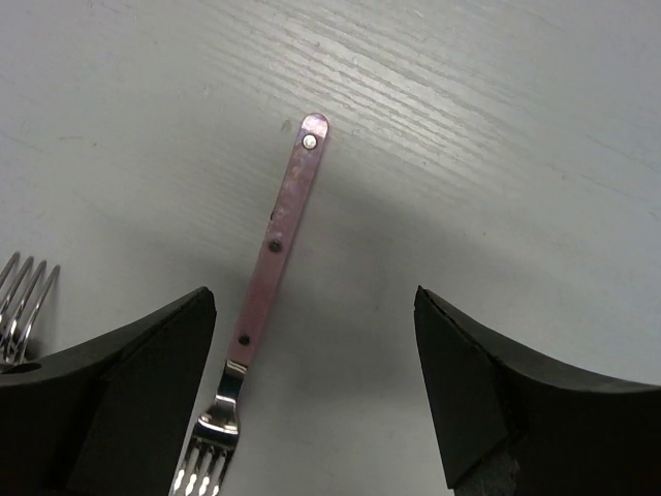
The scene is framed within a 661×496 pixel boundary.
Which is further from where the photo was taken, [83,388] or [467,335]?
[467,335]

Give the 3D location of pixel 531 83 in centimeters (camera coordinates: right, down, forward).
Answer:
(8.2, -7.0, 16.3)

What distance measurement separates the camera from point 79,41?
0.535 ft

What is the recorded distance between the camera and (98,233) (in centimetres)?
18.3

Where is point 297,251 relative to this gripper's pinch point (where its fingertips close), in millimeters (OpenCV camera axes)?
(-8, -18, 33)

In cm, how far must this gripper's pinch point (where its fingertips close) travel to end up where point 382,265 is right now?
4.7

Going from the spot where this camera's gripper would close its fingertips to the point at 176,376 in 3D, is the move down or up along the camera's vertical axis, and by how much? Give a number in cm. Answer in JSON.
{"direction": "down", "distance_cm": 1.7}

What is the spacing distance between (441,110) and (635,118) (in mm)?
80

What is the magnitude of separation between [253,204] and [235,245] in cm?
2.1

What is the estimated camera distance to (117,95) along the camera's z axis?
0.168 m

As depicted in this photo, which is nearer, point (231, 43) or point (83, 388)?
point (83, 388)

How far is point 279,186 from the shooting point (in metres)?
0.176

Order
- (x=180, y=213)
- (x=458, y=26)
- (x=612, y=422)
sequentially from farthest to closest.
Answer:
(x=180, y=213), (x=458, y=26), (x=612, y=422)

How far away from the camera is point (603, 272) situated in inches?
7.16

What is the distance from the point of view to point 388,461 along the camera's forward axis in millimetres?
209

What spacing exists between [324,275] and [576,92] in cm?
13.0

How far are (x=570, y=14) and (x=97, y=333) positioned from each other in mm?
249

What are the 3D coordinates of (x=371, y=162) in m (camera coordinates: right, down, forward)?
(0.017, -0.039, 0.172)

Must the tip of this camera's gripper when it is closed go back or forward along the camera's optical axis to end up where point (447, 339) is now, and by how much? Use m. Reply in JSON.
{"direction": "back", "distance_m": 0.043}

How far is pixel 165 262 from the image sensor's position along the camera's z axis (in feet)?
0.608

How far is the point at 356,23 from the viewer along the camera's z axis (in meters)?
0.159

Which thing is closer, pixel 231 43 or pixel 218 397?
pixel 231 43

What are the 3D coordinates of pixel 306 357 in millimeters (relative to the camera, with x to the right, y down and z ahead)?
(-12, 50, 196)

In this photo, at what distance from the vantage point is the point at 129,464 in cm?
8.7

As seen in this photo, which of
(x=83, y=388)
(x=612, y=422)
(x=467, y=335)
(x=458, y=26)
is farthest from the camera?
(x=458, y=26)

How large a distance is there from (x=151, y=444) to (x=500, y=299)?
15.3cm

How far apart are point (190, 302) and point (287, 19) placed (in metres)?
0.116
